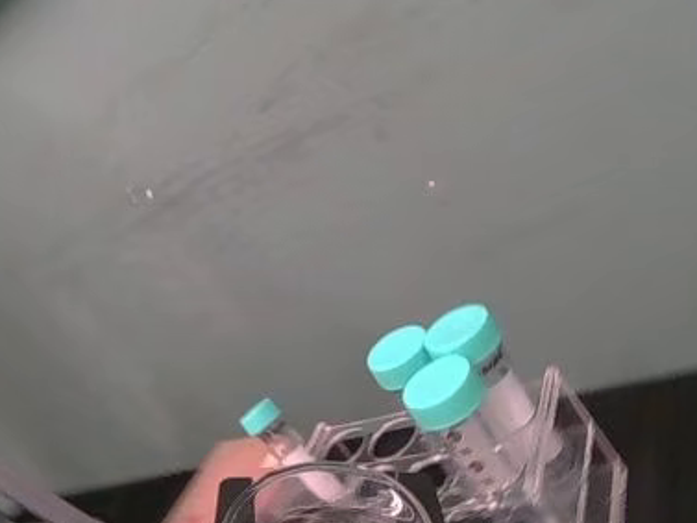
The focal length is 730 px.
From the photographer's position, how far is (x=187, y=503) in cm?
50.2

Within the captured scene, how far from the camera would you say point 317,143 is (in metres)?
0.738

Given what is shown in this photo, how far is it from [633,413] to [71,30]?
2.144 ft

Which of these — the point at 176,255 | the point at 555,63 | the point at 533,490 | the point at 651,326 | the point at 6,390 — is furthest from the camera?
the point at 6,390

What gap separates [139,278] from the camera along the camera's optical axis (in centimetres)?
95.0

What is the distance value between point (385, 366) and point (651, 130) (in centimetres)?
39.1

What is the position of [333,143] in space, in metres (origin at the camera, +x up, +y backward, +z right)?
(0.119, -0.731, -0.016)

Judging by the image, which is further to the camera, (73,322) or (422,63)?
(73,322)

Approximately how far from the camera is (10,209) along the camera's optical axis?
959 millimetres

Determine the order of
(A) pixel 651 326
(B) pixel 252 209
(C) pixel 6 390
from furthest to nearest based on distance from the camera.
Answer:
(C) pixel 6 390 → (B) pixel 252 209 → (A) pixel 651 326

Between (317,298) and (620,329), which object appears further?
(317,298)

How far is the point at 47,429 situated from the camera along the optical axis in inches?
51.01

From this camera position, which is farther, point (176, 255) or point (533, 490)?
point (176, 255)

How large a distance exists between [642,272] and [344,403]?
41.6 centimetres

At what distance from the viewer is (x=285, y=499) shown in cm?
15.1

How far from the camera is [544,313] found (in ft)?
2.533

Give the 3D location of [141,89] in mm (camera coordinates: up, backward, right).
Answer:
(187, -767, -224)

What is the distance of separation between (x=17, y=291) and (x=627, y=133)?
0.869 m

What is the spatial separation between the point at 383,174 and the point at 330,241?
112 millimetres

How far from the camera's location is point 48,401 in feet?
4.043

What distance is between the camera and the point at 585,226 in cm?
69.8

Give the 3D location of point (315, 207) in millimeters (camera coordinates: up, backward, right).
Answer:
(58, -787, -37)

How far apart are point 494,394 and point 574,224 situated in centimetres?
40.5
